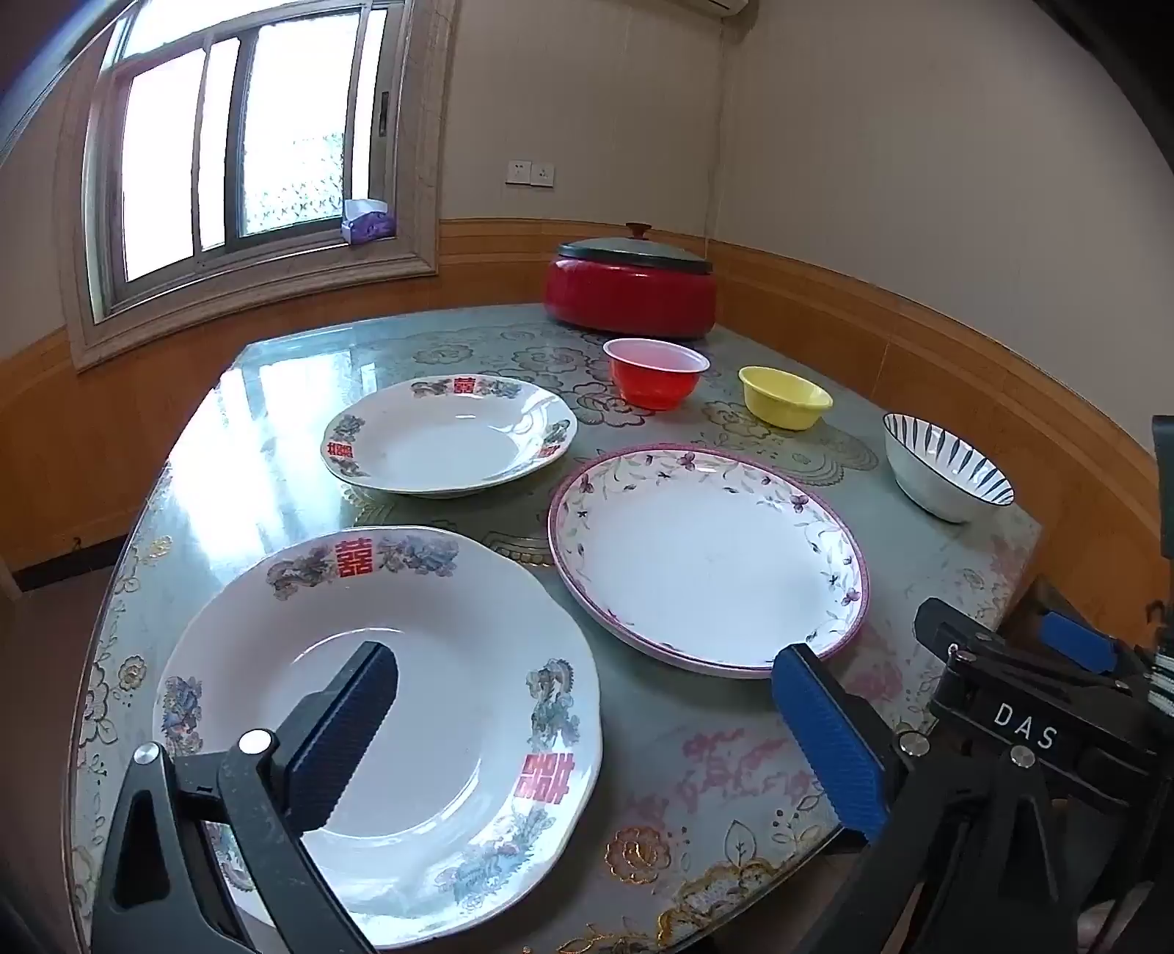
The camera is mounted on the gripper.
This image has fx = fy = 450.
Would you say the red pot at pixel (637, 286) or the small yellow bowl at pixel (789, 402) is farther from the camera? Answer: The red pot.
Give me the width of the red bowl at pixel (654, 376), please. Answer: Roughly 3.6 inches.
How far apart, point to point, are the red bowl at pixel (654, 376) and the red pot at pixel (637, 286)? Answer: Roughly 12.5 inches.
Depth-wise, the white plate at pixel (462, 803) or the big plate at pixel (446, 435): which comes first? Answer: The white plate.
